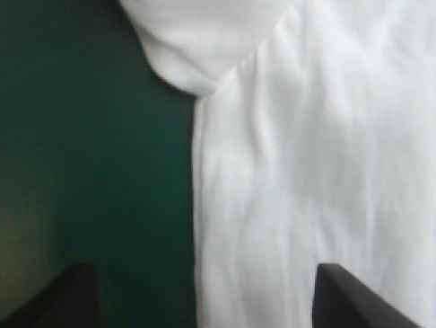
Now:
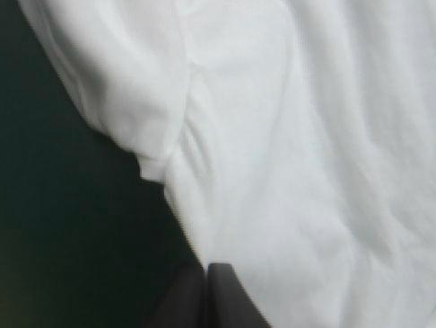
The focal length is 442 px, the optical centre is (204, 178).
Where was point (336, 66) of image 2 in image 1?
out of view
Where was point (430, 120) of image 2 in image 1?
out of view
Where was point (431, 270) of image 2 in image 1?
out of view
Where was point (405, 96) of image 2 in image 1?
out of view
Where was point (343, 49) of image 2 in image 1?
out of view
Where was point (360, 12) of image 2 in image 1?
out of view
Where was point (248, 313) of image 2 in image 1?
on the gripper
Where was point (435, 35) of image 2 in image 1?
out of view
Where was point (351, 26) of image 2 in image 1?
out of view
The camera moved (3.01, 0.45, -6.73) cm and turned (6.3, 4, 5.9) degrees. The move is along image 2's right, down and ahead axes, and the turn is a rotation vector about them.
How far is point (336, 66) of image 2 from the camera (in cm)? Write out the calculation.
In image 1: out of view, so can't triangulate
Depth ≈ 20.4 cm
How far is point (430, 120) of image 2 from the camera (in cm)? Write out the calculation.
In image 1: out of view, so can't triangulate
Depth ≈ 21.4 cm
